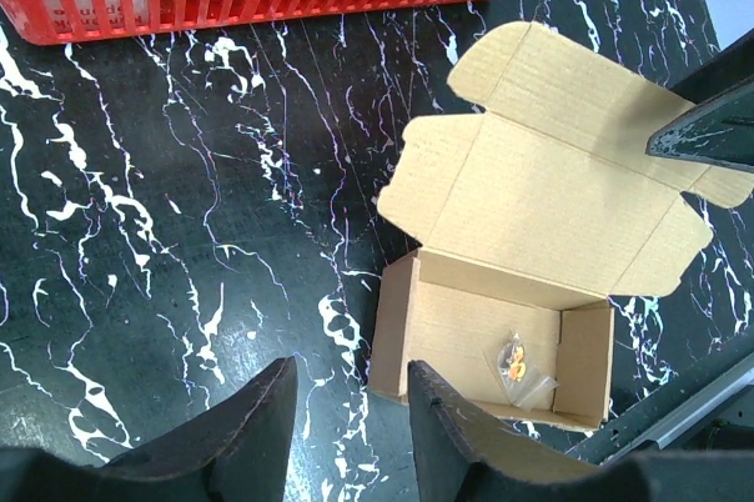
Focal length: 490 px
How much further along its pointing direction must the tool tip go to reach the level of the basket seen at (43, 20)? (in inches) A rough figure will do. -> 8in
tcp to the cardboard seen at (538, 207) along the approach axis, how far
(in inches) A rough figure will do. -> 7in
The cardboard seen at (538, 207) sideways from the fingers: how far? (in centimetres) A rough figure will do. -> right 12cm
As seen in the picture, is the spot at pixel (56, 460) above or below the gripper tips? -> below
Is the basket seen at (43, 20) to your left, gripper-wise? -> yep
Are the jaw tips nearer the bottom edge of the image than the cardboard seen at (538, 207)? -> yep
